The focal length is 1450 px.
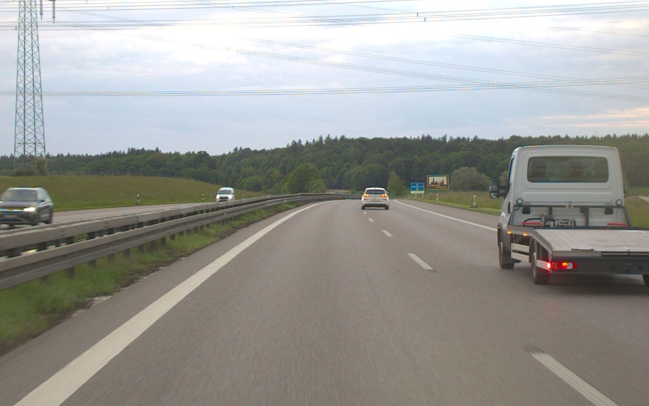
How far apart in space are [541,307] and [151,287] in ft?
19.3

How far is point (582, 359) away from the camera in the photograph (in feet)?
41.8

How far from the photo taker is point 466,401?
10200mm

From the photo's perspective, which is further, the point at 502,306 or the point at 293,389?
the point at 502,306

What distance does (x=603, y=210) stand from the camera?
2353cm

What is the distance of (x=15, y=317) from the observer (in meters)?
14.5

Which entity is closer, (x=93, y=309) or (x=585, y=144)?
(x=93, y=309)

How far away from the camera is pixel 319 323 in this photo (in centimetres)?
1574

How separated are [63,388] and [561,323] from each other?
270 inches

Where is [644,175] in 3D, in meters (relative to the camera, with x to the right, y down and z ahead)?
(5.18, -0.44, 23.55)

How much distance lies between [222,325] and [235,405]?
5545mm

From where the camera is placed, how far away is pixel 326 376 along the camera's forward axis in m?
11.4

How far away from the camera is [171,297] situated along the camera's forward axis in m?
19.0

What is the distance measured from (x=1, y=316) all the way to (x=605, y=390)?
6.30 m

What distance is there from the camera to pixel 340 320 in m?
16.2

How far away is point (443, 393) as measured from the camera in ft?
35.2

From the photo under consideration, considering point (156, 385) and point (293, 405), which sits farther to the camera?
point (156, 385)

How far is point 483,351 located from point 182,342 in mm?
2856

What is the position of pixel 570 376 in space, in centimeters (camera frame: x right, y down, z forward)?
(196, 138, 1160)

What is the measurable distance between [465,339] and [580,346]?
121cm

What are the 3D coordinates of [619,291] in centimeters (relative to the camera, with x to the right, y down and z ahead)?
(418, 124, 2058)

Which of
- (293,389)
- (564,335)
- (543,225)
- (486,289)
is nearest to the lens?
(293,389)

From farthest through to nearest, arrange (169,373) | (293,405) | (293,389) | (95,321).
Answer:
(95,321) > (169,373) > (293,389) > (293,405)
